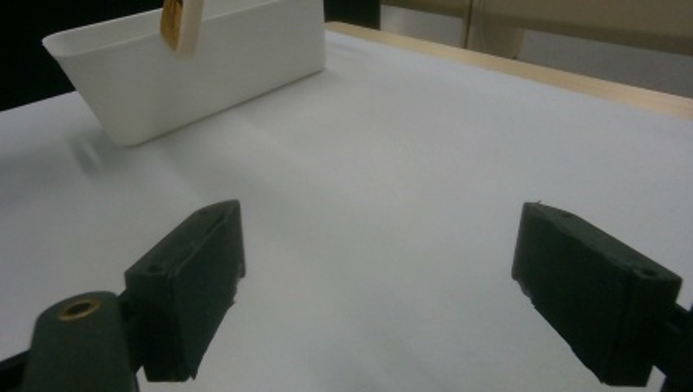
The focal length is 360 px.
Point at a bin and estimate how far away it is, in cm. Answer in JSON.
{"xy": [203, 69], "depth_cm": 35.9}
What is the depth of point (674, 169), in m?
0.260
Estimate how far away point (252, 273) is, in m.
0.227
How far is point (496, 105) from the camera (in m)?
0.357
